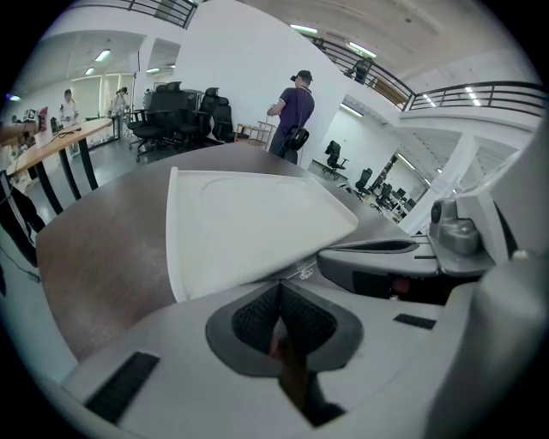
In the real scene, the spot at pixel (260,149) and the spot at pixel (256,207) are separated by 1.9 feet, point to point.
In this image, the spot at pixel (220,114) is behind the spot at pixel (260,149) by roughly 4.0 feet.
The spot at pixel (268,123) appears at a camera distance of 6.8 feet.
